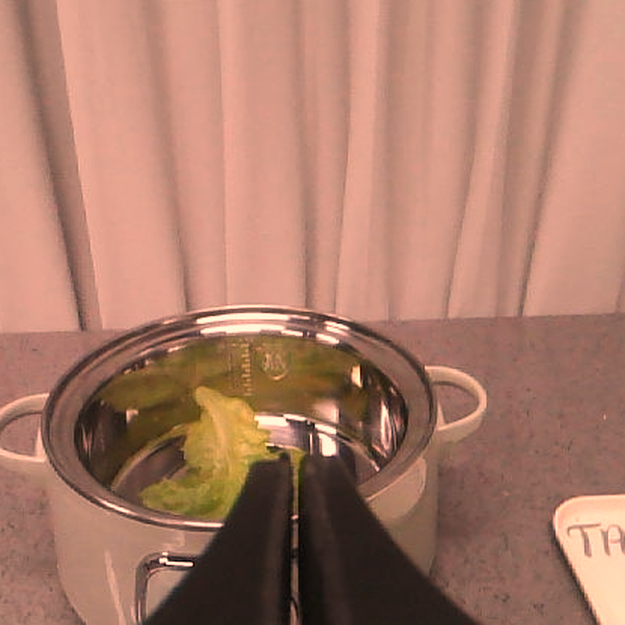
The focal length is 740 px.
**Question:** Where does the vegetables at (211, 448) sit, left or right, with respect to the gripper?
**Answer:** left

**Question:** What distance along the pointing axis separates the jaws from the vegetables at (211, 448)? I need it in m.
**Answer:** 0.336

